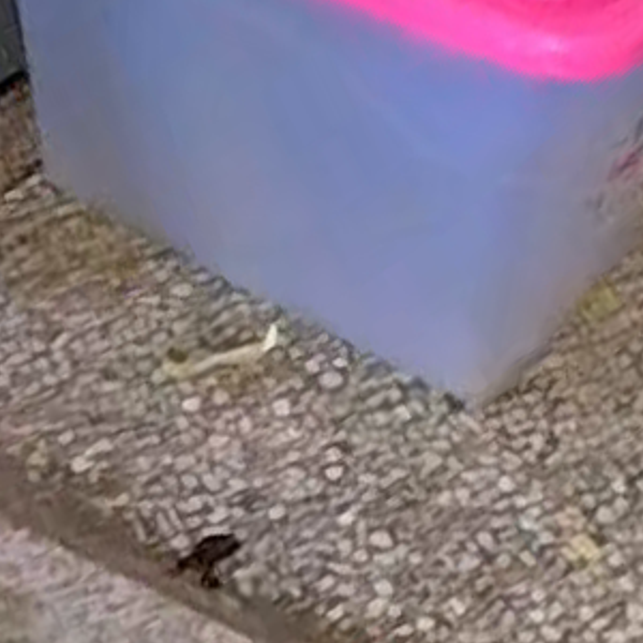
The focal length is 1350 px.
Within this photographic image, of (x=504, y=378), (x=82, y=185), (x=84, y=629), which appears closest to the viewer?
(x=84, y=629)

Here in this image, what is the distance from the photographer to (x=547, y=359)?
119.7 cm

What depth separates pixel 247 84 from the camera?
116.6 cm

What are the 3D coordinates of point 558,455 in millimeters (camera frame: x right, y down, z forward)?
(195, 110, 1120)

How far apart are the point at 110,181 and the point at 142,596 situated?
44.6cm

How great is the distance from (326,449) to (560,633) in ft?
0.78

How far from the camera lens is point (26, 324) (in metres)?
1.19

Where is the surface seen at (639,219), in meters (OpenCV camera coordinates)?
(0.323, -0.103, 1.355)

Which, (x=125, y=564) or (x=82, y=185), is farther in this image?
(x=82, y=185)

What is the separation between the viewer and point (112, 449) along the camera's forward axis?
1098mm

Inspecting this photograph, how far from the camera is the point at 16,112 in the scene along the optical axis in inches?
53.25

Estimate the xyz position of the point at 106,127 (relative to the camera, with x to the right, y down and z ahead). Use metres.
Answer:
(-0.203, -0.183, 1.269)

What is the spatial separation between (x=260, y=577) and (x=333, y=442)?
0.474 feet

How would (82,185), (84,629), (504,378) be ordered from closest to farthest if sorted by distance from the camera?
1. (84,629)
2. (504,378)
3. (82,185)

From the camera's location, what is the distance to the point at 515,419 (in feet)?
3.75

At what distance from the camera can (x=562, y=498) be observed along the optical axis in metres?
1.09

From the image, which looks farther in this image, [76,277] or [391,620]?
[76,277]

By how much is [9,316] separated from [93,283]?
0.274 ft

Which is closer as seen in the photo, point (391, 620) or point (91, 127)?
point (391, 620)

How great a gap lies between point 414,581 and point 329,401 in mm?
189

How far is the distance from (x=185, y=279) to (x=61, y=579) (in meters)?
0.34

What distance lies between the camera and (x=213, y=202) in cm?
126.9

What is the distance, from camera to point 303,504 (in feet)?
3.51
